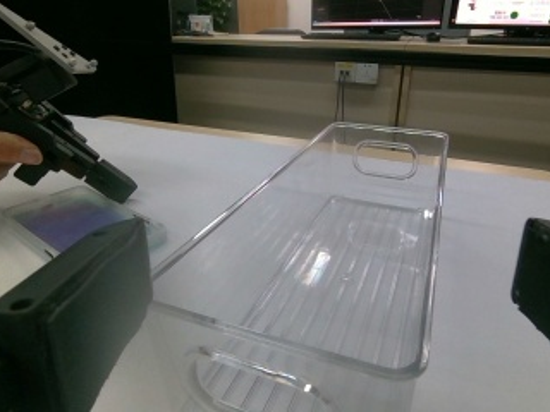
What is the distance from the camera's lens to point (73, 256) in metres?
0.075

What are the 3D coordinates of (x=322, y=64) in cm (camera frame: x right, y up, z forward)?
(19.1, 56.8, 148.4)

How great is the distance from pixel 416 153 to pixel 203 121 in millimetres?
1607

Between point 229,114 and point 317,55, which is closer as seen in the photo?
point 317,55

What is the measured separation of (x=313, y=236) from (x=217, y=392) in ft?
0.505

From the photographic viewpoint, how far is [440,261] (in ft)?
0.869

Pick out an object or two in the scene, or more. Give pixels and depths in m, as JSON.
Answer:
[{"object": "case", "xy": [62, 217], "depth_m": 0.339}, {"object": "bin", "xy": [337, 249], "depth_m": 0.283}]

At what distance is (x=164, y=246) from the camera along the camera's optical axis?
0.296m

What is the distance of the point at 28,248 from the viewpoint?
300mm

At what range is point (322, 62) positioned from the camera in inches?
58.33

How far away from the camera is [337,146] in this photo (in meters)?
0.338

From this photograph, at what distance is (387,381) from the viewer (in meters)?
0.099

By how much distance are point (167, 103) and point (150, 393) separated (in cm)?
142.2

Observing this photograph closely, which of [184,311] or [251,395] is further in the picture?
[251,395]

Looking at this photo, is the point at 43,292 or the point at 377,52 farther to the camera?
the point at 377,52

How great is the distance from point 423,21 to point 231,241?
5.681 ft

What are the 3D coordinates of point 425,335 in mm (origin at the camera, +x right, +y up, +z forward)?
(45, -38, 108)

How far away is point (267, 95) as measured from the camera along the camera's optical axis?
162.6 centimetres
